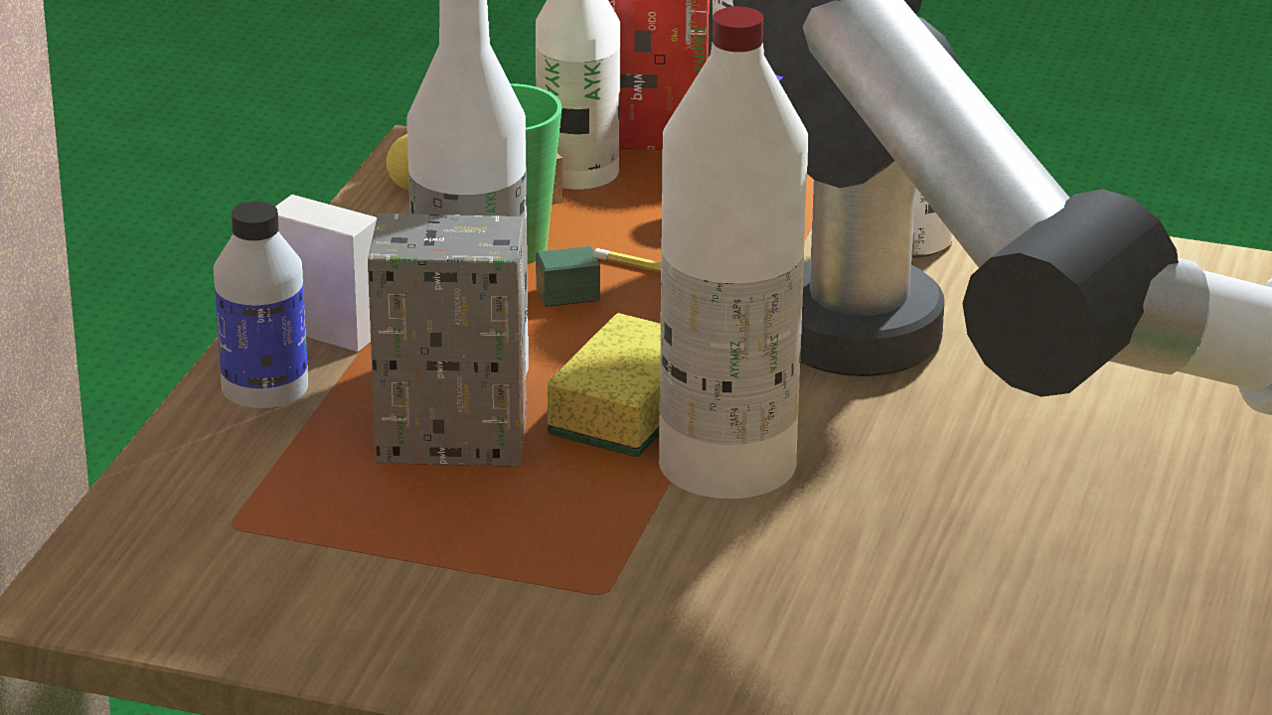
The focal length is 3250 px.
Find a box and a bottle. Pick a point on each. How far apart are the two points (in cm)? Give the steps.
Box: at (448, 339), depth ~ 202.9 cm
Bottle: at (731, 272), depth ~ 196.3 cm
Difference in the image plane ~ 17.9 cm
Depth difference = 202.9 - 196.3 = 6.6 cm
Total distance = sqrt(difference in the image plane**2 + depth difference**2) = sqrt(17.9**2 + 6.6**2) = 19.1 cm
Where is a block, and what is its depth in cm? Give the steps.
Pixel: (567, 276)
Edge pixels: (565, 249), (570, 303)
Apparent size = sqrt((570 - 565)**2 + (303 - 249)**2) = 54 px
Actual size ~ 3.7 cm
Depth = focal length * actual size / apparent size = 3250 * 3.7 / 54 = 222.7 cm
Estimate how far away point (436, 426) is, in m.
2.06
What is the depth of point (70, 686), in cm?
191.4
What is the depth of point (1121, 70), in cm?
460.8
